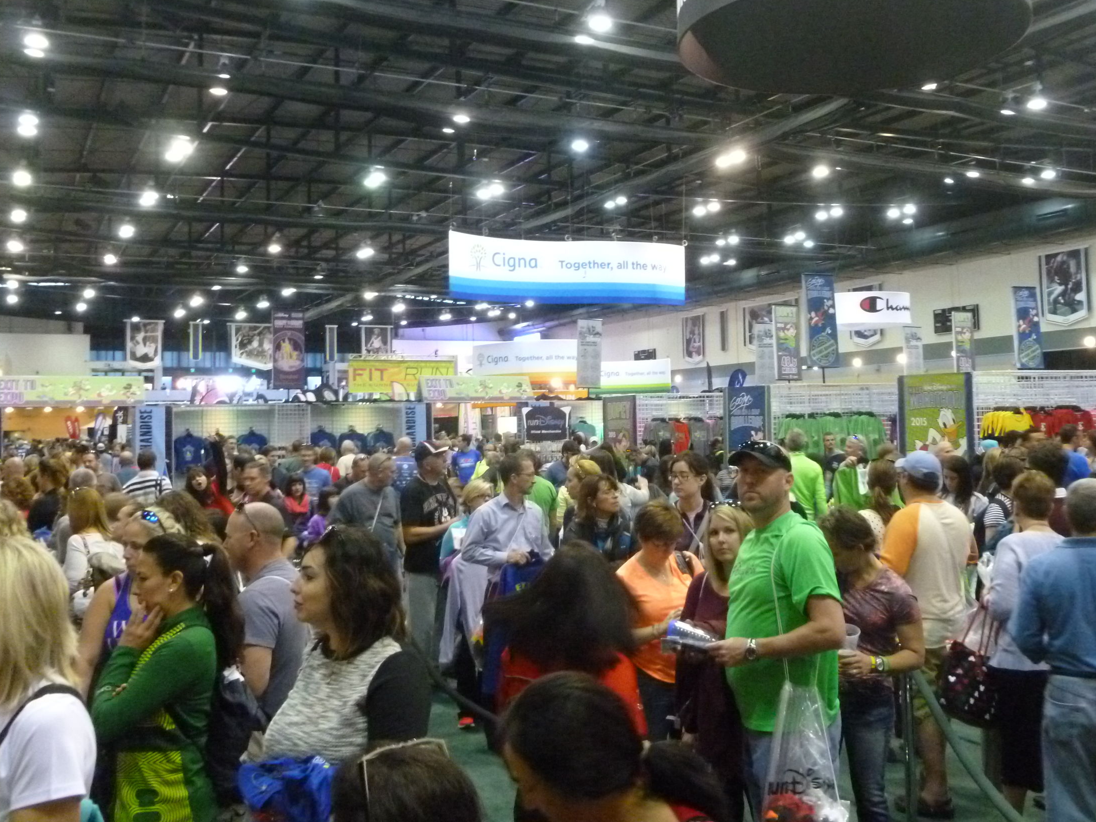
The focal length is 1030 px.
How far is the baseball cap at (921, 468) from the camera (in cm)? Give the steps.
Edges: (895, 463), (941, 474)
Real size ~ 23.8 cm
Size in pixels = sqrt((941 - 895)**2 + (474 - 463)**2) = 47 px
Distance = focal length * real size / size in pixels = 1030 * 23.8 / 47 = 521.6 cm
